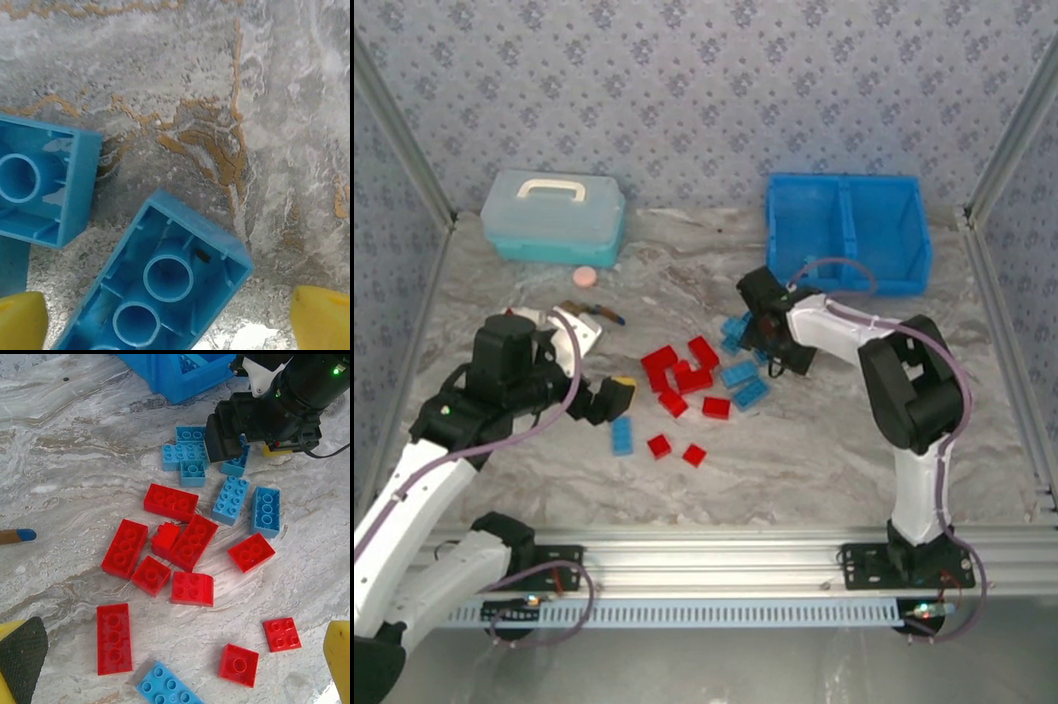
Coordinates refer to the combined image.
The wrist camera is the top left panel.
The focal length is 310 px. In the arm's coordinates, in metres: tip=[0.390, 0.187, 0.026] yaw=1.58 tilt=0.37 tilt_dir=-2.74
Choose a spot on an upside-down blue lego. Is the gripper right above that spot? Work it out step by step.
Upside-down blue lego: pixel (156, 297)
Where the gripper would land: (168, 303)
Gap right in the picture ~ 0.000 m
Gap up in the picture ~ 0.009 m
Picture right, in the arm's axes = (cos(yaw), sin(yaw)) = (cos(1.58), sin(1.58)) = (-0.009, 1.000)
Picture up, in the arm's axes = (-sin(yaw), cos(yaw)) = (-1.000, -0.009)
Move = gap right * picture right + gap up * picture up = 0.000 * (-0.009, 1.000) + 0.009 * (-1.000, -0.009) = (-0.009, 0.000) m
New position = tip + move = (0.390, 0.187) + (-0.009, 0.000) = (0.381, 0.187) m
Length of the move = sqrt((-0.009)**2 + 0.000**2) = 0.009 m
Lined up (within 0.02 m)? 0.009 < 0.02, so yes
